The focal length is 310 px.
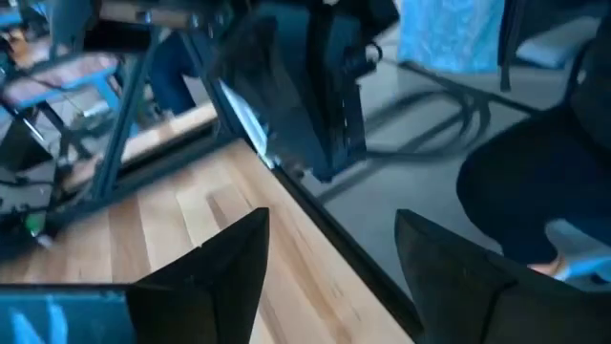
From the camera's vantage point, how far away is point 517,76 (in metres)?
1.895

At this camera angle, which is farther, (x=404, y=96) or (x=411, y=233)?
(x=404, y=96)

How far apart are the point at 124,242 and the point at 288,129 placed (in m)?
0.340

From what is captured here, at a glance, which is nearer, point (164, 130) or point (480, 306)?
point (480, 306)

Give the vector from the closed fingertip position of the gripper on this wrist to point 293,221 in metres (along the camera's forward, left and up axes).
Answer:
(0.246, 0.026, -0.034)

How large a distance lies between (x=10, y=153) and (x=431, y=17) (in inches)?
97.20

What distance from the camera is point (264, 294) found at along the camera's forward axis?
0.969 feet

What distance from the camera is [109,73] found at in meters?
1.242

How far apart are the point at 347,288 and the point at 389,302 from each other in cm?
3.8

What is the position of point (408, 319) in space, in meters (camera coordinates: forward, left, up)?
(0.250, -0.082, -0.118)

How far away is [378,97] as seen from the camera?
2085mm

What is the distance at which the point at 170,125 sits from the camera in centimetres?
57.3

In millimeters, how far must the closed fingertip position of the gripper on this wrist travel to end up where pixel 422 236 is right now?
33

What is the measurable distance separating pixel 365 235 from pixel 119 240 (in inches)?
12.27

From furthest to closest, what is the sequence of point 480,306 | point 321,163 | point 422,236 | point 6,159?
point 6,159 > point 321,163 > point 422,236 > point 480,306

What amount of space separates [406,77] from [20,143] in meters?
2.284

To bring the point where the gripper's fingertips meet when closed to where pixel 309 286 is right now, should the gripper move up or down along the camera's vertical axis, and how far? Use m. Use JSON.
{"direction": "down", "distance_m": 0.086}

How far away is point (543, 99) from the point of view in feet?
5.514

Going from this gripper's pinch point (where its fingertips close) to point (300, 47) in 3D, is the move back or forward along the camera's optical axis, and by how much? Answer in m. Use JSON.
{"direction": "forward", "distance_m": 0.033}

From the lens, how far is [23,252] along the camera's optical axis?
0.418 meters

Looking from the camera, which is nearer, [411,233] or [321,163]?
[411,233]

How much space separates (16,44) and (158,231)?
150.7 centimetres

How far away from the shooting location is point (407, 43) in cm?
231.1

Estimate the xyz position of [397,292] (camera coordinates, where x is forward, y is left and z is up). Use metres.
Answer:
(0.268, -0.078, -0.103)

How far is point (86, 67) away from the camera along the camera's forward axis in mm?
1214

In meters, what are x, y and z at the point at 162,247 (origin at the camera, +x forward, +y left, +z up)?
(0.370, 0.175, -0.087)

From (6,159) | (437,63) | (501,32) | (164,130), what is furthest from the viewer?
(437,63)
